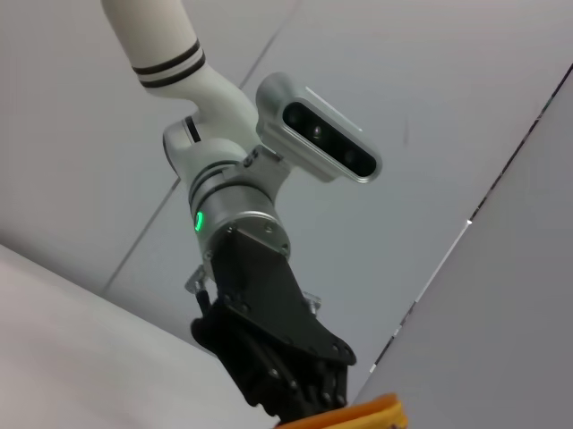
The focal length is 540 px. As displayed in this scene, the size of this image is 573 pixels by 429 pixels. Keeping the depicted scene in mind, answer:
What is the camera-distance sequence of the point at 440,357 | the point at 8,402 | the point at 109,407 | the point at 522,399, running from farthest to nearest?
the point at 440,357 > the point at 522,399 > the point at 109,407 > the point at 8,402

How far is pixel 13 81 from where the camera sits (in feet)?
2.312

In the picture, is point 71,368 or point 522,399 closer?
point 71,368

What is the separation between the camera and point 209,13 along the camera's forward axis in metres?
0.747

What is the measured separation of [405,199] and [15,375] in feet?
1.976

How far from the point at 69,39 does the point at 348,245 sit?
492 millimetres

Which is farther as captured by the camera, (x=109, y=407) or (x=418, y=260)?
(x=418, y=260)

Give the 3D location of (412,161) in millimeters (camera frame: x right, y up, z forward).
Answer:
(190, 87, 864)

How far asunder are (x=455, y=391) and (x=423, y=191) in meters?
0.308

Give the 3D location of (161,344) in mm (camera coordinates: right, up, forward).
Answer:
(-173, -171, 721)

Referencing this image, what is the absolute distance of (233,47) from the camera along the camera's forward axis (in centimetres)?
76.3

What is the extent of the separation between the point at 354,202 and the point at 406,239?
11.1cm

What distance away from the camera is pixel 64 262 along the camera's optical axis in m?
0.757

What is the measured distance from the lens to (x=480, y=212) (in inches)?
35.54

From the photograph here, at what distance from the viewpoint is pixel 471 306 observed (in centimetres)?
81.3

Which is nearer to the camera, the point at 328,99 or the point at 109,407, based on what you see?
the point at 109,407

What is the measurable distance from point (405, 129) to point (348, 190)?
5.19 inches

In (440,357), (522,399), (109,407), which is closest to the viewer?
(109,407)

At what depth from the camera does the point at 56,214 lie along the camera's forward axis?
74.5 cm

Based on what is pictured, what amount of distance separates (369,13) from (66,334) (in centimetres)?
59.5

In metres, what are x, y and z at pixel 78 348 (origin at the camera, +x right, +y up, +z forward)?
(-0.224, -0.139, 0.572)

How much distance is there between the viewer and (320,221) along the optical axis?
2.756 ft

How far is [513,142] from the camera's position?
907 millimetres
